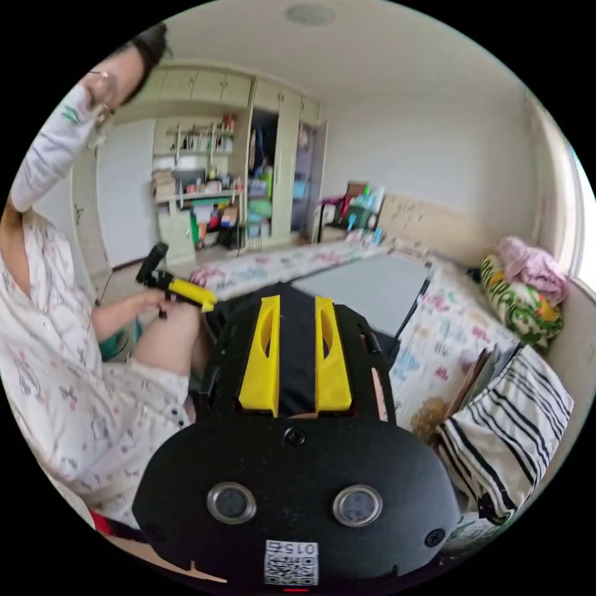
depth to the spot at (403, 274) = 41.8 in
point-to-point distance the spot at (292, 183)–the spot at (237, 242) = 57.4 in
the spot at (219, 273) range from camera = 33.4 in
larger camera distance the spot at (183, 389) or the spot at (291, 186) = the spot at (291, 186)
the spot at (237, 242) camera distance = 100.5 in
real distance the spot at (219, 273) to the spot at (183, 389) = 23.4 in
